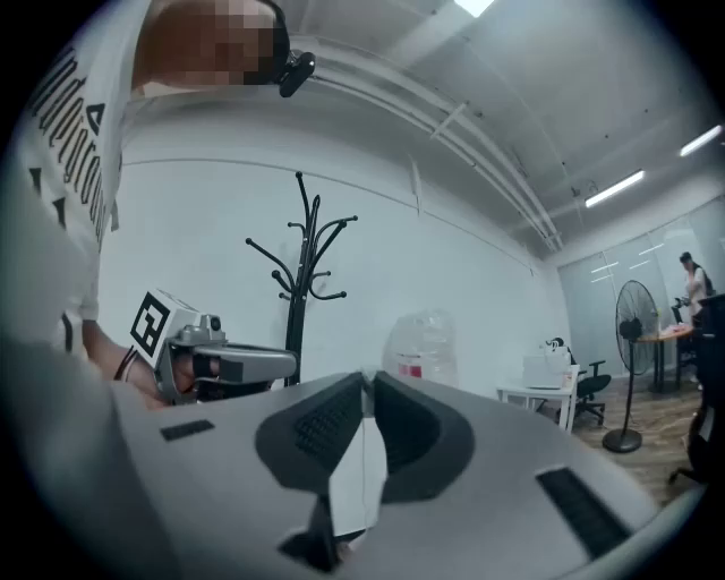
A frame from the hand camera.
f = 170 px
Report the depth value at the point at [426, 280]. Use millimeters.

Around 1047 millimeters

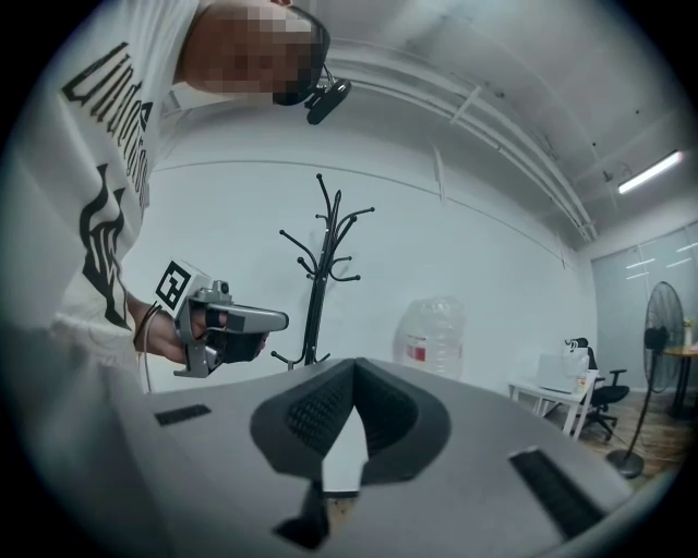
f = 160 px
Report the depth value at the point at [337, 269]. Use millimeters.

Around 855 millimeters

